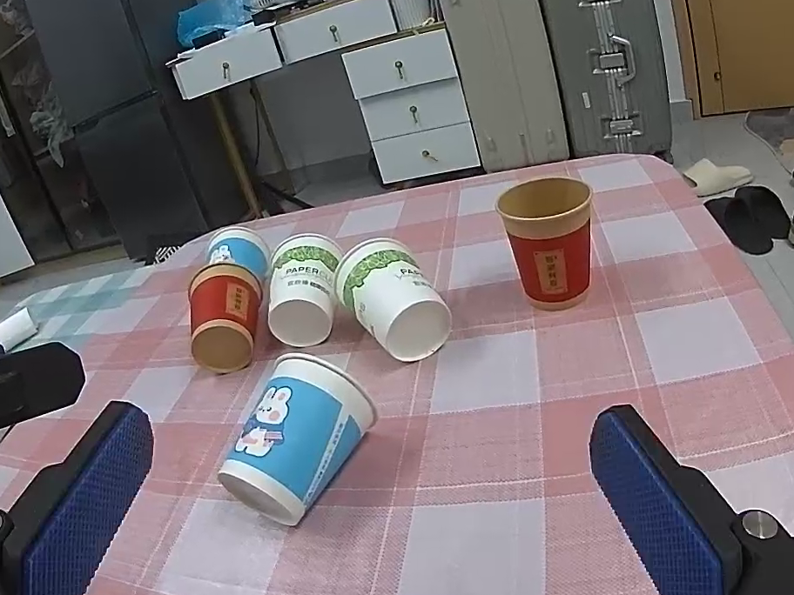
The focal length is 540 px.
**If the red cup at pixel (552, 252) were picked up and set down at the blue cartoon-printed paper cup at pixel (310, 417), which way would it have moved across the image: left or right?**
Left

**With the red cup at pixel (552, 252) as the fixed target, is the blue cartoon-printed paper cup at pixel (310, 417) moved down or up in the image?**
Up

